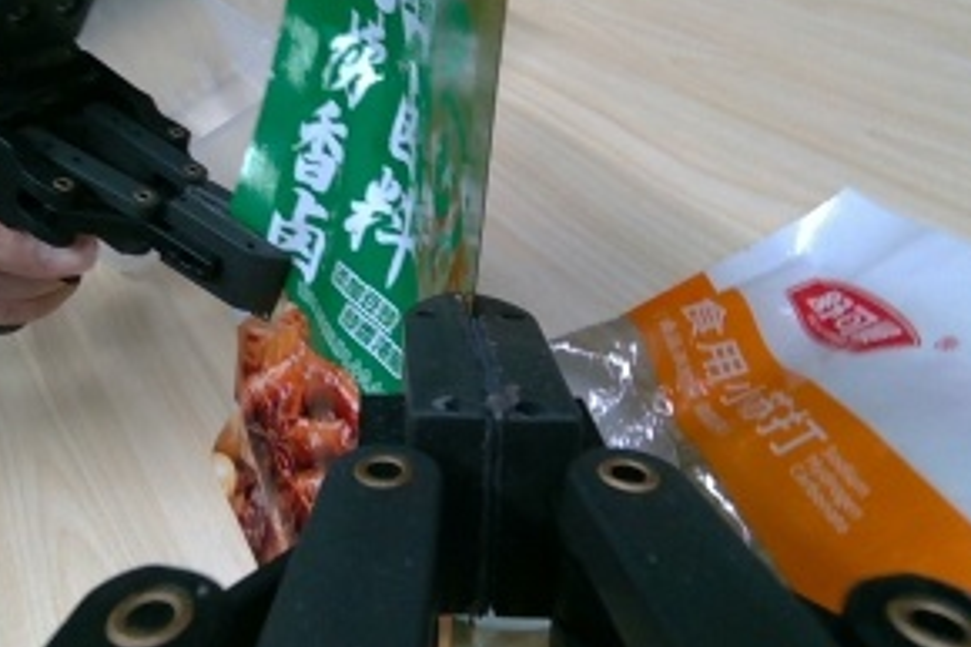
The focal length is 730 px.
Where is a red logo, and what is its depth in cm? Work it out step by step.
Position in the image: (852, 323)
Opposite edges: (792, 303), (915, 334)
Apparent size = sqrt((915 - 792)^2 + (334 - 303)^2) = 127 px
Real size: about 3.6 cm
Distance = focal length * real size / apparent size = 730 * 3.6 / 127 = 20.7 cm
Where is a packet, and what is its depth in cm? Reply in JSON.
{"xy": [858, 373], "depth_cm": 19.6}
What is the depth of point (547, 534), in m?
0.077
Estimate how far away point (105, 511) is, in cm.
29.0
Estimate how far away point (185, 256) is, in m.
0.223
